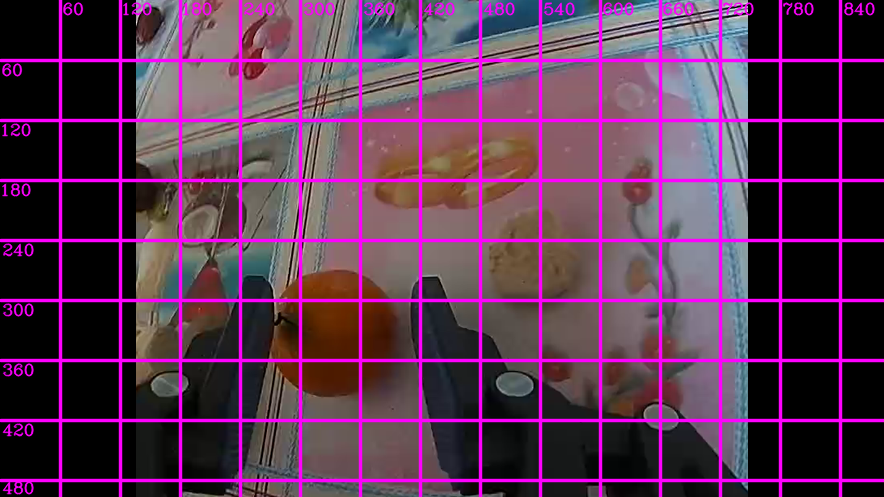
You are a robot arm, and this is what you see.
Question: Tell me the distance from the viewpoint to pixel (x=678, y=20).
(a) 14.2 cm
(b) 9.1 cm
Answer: a

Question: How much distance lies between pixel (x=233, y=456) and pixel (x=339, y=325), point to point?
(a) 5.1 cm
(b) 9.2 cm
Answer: a

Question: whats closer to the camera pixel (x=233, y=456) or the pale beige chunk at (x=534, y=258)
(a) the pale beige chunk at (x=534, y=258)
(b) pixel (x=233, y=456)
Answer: b

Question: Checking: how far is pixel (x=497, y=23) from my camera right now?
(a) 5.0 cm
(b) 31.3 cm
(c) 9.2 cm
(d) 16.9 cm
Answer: d

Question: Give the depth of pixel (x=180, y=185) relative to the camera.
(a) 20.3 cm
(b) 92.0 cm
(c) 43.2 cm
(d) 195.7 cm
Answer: a

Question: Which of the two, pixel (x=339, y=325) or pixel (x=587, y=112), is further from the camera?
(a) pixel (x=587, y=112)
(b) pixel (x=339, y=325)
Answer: a

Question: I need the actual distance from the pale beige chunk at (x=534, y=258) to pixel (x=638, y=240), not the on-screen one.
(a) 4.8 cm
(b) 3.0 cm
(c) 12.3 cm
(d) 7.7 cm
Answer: b

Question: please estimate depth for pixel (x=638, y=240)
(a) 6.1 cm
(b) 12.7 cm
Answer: b

